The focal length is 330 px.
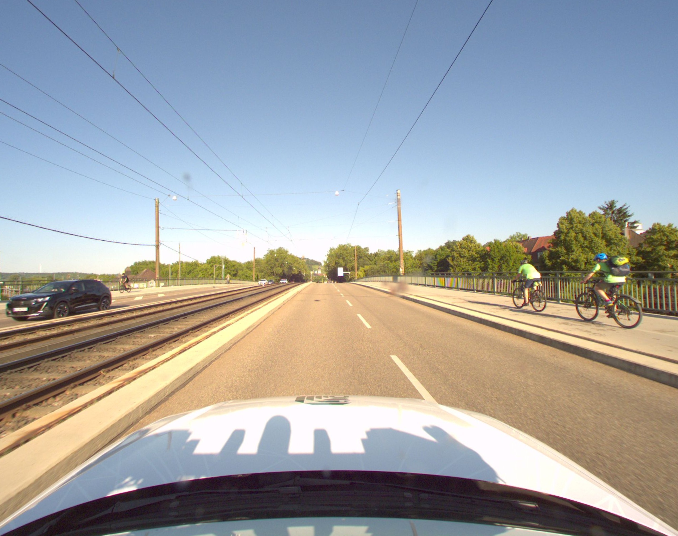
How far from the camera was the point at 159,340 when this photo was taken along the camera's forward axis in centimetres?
643

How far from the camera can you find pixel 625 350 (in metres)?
5.66

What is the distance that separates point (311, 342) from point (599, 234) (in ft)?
235

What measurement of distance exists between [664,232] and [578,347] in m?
71.2

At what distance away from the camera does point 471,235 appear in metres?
80.5

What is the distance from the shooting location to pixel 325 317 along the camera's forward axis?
10.9 metres

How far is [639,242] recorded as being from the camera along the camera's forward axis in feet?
216

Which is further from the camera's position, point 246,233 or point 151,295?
point 246,233

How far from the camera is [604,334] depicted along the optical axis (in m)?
6.93

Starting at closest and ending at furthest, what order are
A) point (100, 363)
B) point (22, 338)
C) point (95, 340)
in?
point (100, 363) < point (95, 340) < point (22, 338)

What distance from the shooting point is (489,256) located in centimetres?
6142

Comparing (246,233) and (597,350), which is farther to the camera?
(246,233)

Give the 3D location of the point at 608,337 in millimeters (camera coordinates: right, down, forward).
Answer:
(5078, 1313, 6601)

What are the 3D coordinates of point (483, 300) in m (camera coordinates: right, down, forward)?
(6.10, 1.37, 14.50)

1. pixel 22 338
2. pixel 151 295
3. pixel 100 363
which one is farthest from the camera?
pixel 151 295

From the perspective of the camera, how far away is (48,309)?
12461 mm

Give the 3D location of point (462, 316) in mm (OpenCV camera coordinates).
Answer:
(4001, 1582, 11101)

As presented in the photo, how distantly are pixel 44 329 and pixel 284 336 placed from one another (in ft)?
23.0

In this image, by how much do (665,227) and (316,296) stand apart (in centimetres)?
6523

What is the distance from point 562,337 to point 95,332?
33.6 feet

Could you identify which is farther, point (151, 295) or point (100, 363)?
point (151, 295)

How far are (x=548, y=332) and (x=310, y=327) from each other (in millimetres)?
5540

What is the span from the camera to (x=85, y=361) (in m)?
5.41
